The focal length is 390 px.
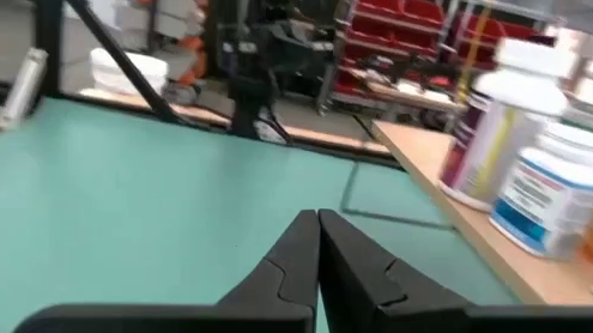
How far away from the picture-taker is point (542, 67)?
0.915ft

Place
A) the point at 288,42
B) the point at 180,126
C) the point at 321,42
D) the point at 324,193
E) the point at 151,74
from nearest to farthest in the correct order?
the point at 288,42 < the point at 321,42 < the point at 324,193 < the point at 180,126 < the point at 151,74

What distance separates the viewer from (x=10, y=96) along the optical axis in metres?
0.656

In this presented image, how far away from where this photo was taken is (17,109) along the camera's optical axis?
0.591m

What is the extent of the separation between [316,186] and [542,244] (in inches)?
16.09

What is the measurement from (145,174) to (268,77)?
0.924 feet

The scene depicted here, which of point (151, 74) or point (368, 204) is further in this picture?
point (151, 74)

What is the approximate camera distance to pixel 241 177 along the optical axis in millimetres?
605

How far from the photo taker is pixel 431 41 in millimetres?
4343

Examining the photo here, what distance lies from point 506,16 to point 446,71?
2.283 meters

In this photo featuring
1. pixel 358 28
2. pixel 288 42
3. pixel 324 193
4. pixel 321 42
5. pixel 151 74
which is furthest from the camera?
pixel 358 28

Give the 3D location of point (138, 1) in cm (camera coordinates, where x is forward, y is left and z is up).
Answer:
(243.6, 102.7, 106.8)

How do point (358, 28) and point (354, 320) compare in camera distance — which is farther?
point (358, 28)

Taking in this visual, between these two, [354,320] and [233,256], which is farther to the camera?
[233,256]

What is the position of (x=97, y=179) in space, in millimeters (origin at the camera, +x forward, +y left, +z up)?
(497, 262, -17)

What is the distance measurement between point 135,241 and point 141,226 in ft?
0.087

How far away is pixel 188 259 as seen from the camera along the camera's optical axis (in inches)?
15.82

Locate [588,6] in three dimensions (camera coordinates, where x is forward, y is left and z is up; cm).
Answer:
(449.7, -329.3, 180.9)

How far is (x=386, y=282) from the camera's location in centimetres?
6.6

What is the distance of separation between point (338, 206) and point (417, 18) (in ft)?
13.853

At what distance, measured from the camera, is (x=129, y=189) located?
0.493m

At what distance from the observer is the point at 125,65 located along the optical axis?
65.8 centimetres

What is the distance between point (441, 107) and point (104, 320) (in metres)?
2.702
